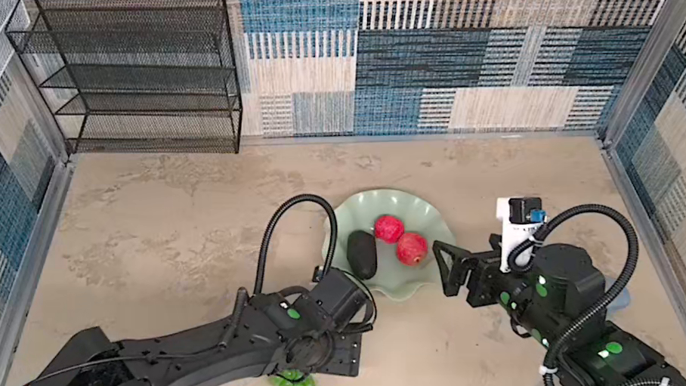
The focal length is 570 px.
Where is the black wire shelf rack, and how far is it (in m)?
(119, 67), 1.124 m
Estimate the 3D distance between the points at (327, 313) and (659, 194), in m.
0.801
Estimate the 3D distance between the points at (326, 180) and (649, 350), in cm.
69.3
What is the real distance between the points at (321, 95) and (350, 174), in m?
0.178
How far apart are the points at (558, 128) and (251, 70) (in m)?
0.689
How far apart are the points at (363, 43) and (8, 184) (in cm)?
71.7
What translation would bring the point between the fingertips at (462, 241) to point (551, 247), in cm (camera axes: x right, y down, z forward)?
5.1, -0.8, -17.9
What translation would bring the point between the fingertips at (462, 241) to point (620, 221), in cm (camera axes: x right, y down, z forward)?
12.3, -3.6, -18.5
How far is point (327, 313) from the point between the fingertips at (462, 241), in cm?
24.2
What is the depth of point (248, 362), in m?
0.581
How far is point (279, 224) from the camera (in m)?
0.759
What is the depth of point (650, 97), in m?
1.135
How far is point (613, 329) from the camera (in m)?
0.623
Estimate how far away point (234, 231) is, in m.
1.089
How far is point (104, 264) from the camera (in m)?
1.048
